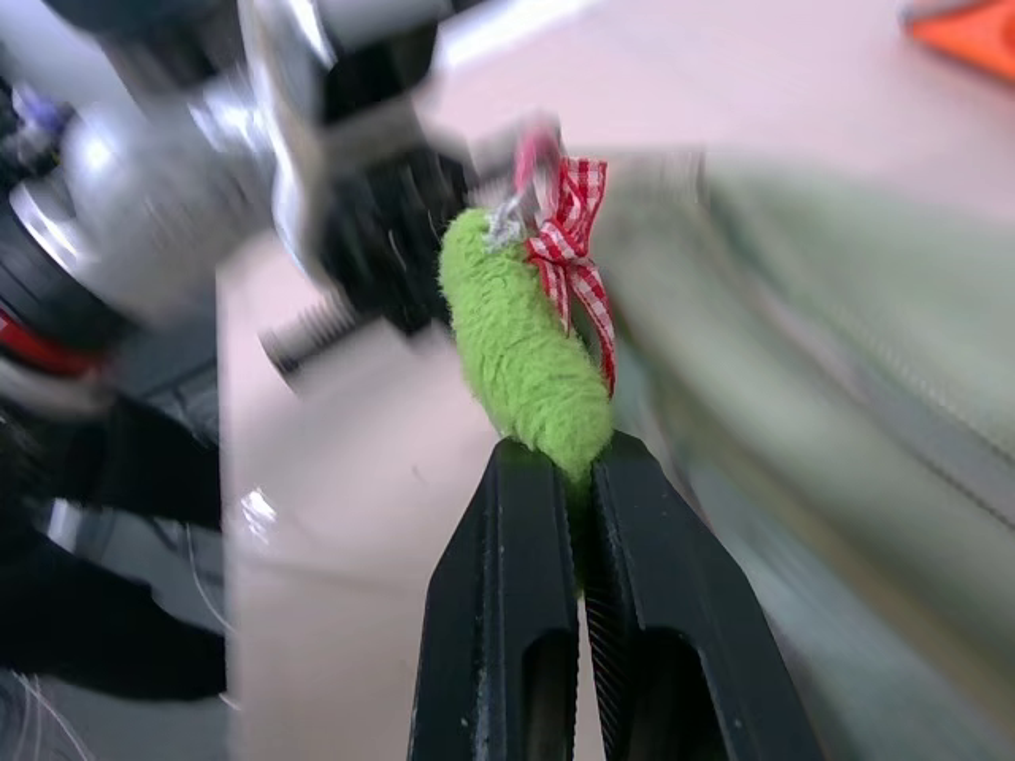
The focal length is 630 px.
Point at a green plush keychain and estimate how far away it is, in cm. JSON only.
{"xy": [513, 281], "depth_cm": 9.6}
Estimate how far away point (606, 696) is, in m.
0.070
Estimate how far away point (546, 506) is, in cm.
7.2
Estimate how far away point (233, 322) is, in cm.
43.6
